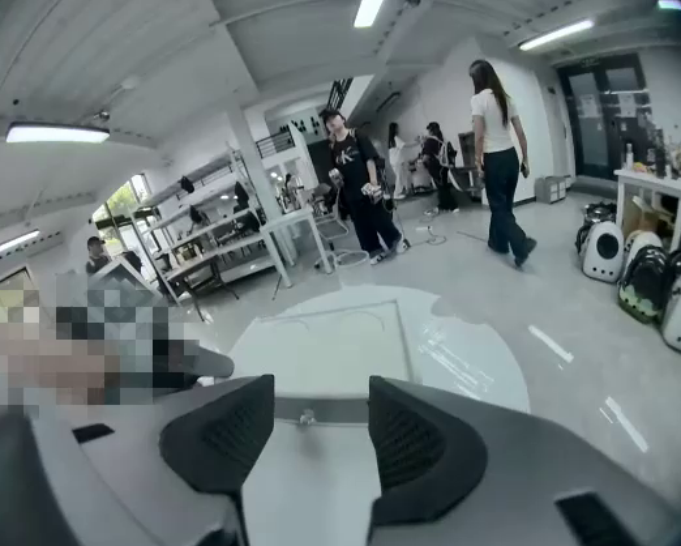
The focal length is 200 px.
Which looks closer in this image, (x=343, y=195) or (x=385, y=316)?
(x=385, y=316)

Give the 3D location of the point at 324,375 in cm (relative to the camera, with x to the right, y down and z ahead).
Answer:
(-1.6, 10.9, 19.4)

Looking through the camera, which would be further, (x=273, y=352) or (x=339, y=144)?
(x=339, y=144)

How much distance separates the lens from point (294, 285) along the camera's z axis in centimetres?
227.8

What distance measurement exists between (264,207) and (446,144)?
318.2cm

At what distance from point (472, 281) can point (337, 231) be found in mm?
1477

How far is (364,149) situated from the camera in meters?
1.693

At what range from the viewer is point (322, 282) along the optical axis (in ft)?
6.996

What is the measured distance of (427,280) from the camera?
5.415ft

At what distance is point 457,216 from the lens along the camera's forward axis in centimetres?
284.5

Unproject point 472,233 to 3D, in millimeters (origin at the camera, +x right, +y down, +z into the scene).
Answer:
(1628, -493, 2195)

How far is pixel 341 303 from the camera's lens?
0.462 meters

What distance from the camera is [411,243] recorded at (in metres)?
2.411

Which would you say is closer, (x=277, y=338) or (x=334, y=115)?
(x=277, y=338)

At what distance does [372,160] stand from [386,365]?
1919 mm

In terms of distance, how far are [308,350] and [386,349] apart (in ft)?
0.315

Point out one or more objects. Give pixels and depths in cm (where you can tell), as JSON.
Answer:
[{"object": "small drawer knob", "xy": [308, 417]}, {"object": "box", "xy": [345, 338], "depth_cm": 23.5}]

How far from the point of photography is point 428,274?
5.629 feet
